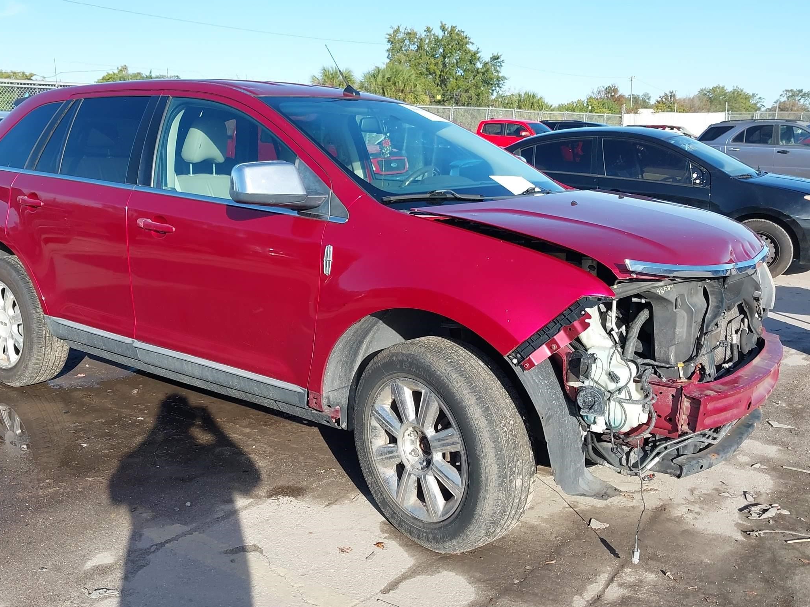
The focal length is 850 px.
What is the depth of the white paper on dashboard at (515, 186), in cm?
442.6
